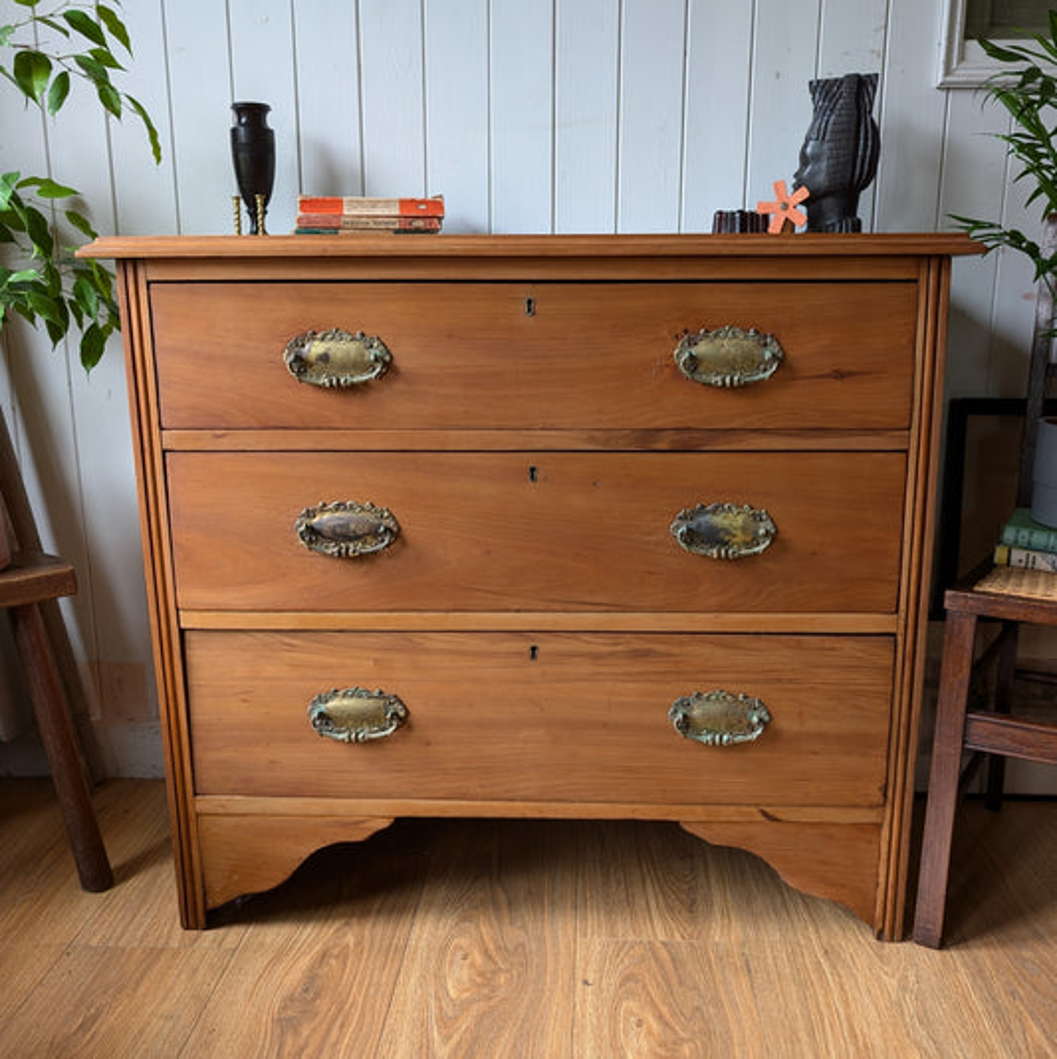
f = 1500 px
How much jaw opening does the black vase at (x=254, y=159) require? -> That'd be about 0.05 metres.
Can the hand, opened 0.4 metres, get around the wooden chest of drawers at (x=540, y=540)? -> no
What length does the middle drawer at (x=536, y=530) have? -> It measures roughly 0.83 metres.
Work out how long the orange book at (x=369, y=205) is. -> About 0.18 metres, I think.
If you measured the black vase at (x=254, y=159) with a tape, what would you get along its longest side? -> It's 0.17 metres long.
